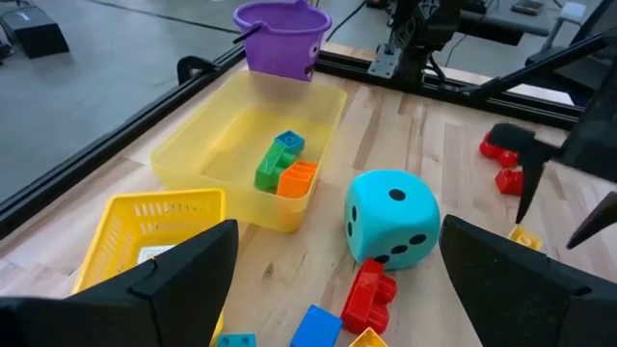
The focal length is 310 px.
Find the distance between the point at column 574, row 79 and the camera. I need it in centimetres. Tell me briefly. The camera sees the point at column 574, row 79 at a depth of 147.4 cm.
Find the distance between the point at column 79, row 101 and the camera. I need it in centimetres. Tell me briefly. The camera sees the point at column 79, row 101 at a depth of 217.3 cm.
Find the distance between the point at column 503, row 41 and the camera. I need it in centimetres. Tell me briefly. The camera sees the point at column 503, row 41 at a depth of 94.6 cm.
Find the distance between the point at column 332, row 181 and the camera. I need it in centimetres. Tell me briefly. The camera sees the point at column 332, row 181 at a depth of 43.8 cm.
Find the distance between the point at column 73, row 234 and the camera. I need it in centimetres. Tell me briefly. The camera sees the point at column 73, row 234 at a depth of 34.3 cm.
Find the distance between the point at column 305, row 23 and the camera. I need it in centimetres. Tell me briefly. The camera sees the point at column 305, row 23 at a depth of 58.6 cm.
